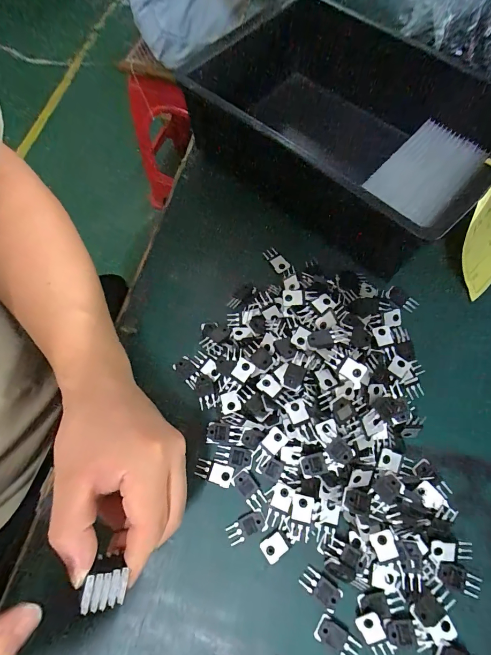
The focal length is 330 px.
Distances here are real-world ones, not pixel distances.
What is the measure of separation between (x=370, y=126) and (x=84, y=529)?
614 mm

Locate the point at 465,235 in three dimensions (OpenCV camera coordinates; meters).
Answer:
(0.196, -0.081, 0.283)

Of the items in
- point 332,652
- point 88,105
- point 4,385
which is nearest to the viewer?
point 332,652

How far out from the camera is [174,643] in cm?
22.5

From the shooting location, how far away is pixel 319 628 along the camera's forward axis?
22.3 cm

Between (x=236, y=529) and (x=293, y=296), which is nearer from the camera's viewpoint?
(x=236, y=529)

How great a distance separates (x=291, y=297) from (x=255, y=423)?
0.113m

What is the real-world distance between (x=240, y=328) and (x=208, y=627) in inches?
8.69

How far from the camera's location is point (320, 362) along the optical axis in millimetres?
256

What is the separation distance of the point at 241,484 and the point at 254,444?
0.032m

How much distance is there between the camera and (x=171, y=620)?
230 mm

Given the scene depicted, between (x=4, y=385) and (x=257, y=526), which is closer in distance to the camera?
(x=257, y=526)

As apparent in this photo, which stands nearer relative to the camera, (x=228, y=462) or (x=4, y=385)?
(x=228, y=462)

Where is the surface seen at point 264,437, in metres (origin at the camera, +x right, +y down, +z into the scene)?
(0.016, 0.089, 0.260)

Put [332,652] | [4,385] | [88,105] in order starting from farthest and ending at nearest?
[88,105], [4,385], [332,652]

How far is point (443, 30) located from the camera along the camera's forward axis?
40.0 centimetres

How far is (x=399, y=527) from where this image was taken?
22.7 centimetres

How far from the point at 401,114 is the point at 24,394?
1.988ft

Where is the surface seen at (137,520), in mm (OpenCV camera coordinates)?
(-65, 116, 197)

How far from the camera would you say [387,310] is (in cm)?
29.9

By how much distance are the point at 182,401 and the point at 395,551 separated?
0.643 feet

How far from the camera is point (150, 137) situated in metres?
1.054

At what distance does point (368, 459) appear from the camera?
239 millimetres
